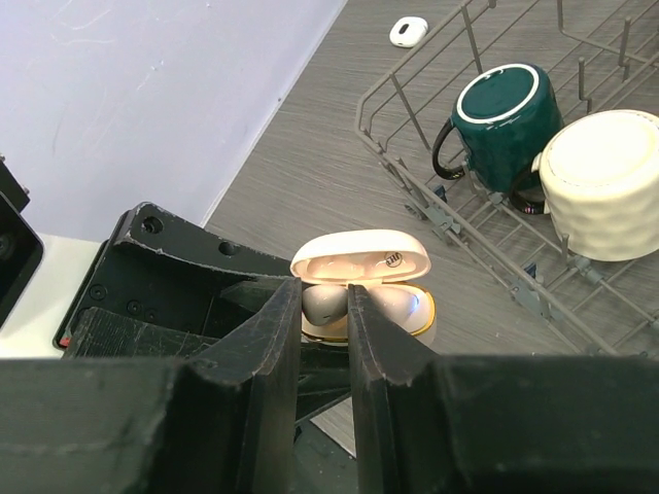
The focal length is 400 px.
Of the spot at (617,79) and the spot at (579,314), the camera is farther from the spot at (617,79).
Along the camera's viewing axis, the spot at (383,235) is 147 mm out.
In this image, the depth of the spot at (466,184) is roughly 433 mm.
